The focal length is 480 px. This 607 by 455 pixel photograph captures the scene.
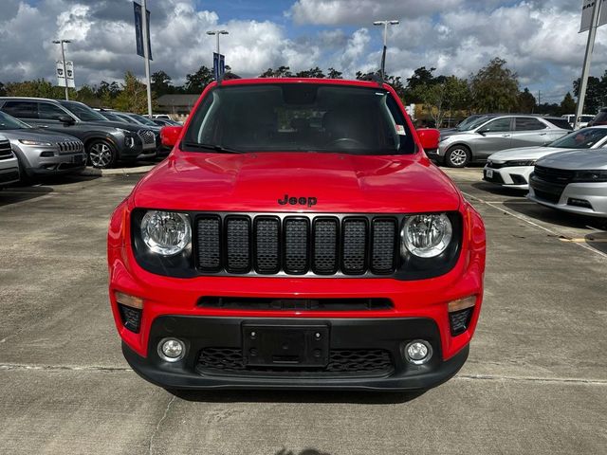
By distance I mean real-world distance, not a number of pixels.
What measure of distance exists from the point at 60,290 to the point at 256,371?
271 cm

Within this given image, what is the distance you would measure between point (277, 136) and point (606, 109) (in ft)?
35.9

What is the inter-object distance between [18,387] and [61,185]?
8702 millimetres

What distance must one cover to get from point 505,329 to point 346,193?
2.07 m

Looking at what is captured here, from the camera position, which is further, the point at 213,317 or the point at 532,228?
the point at 532,228

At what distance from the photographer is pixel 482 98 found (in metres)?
47.2

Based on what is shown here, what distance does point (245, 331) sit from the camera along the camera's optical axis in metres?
2.09

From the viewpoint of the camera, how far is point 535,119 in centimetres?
1438

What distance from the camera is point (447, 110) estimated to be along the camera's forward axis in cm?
5216

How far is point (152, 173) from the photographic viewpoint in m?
2.66

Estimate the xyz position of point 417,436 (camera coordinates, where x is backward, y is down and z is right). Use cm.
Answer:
(-235, 103, 56)

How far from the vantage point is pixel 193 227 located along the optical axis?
7.17 feet

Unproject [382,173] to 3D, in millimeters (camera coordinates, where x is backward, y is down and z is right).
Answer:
(-2529, -284, 420)

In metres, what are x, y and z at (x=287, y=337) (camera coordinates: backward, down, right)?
(-2.10, 0.49, -0.07)

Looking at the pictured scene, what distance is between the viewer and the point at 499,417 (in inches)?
98.5

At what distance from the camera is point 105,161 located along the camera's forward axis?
1249 cm

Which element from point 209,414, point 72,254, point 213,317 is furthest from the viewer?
point 72,254

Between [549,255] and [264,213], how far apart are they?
452 cm

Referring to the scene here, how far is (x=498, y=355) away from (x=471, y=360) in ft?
0.70

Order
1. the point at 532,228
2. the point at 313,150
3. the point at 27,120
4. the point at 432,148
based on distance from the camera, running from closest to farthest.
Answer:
the point at 313,150 → the point at 432,148 → the point at 532,228 → the point at 27,120

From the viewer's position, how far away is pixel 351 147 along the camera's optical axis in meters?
3.15

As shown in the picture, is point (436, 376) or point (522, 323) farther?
point (522, 323)

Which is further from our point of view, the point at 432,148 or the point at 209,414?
the point at 432,148
